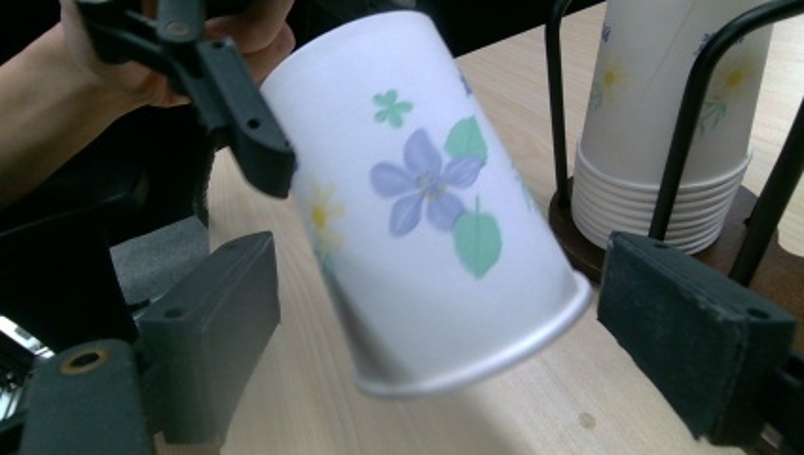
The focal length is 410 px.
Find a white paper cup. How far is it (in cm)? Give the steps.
Position in the image: (459, 289)
Endpoints: (324, 37), (492, 373)
Apparent size = √((492 - 324)² + (373 - 37)²) = 376 px
Actual size ≈ 7.0 cm
Distance from the camera = focal length × actual size / apparent size = 410 × 7.0 / 376 = 7.6 cm
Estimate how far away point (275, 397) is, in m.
0.21
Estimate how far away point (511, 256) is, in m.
0.08
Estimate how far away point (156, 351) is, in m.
0.07
